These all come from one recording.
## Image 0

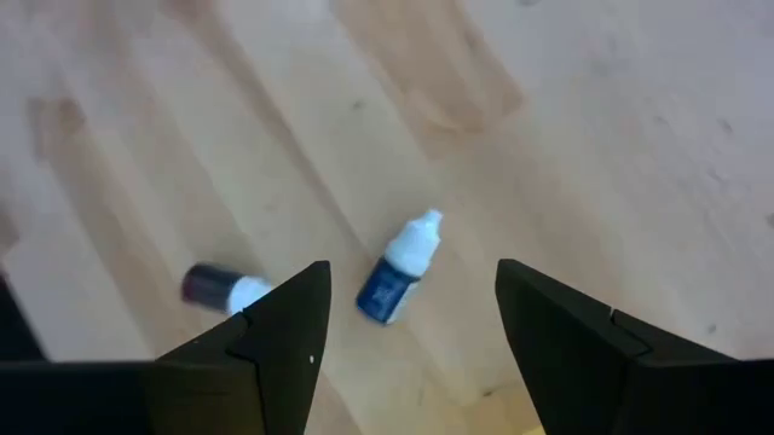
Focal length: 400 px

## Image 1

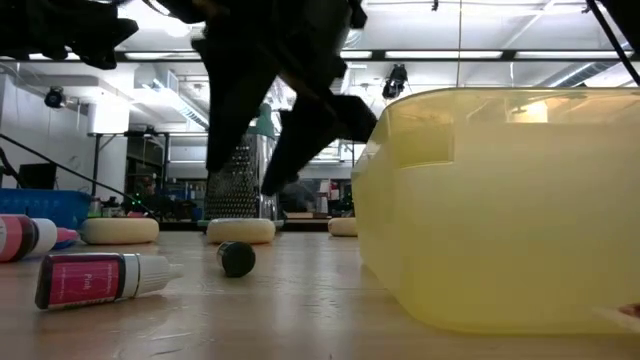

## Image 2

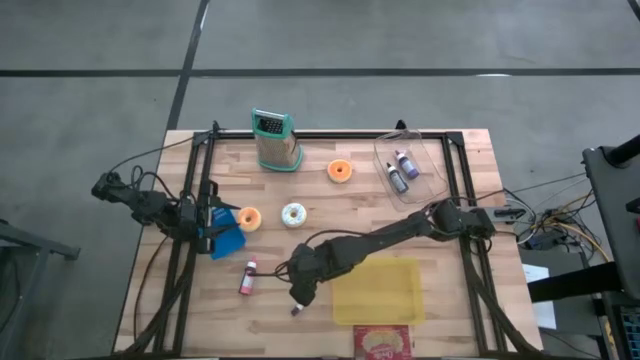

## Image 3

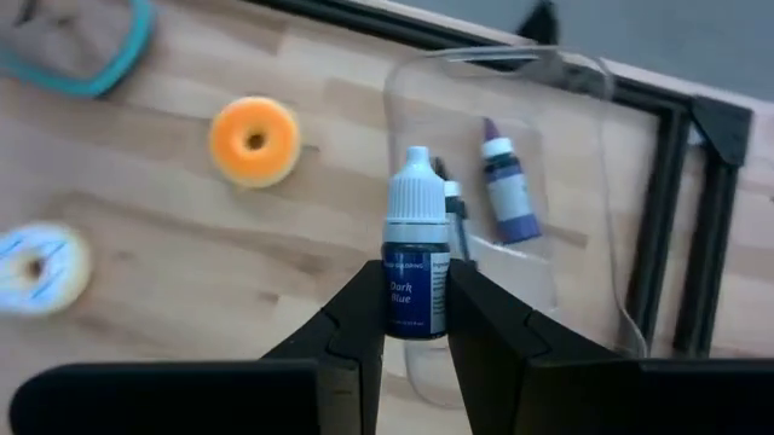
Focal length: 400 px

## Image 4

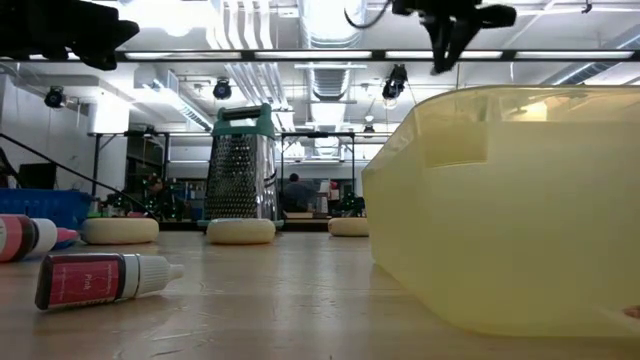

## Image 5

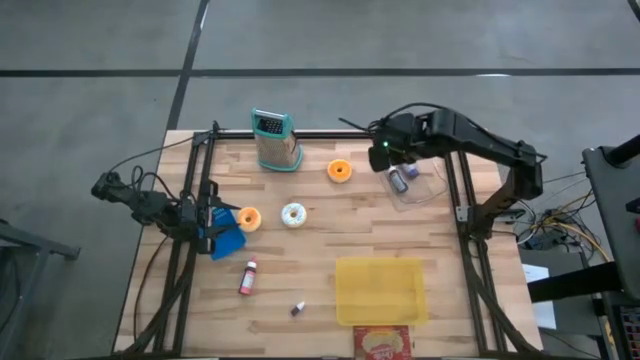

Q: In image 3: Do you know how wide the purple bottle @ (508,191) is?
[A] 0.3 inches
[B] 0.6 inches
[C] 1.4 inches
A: C
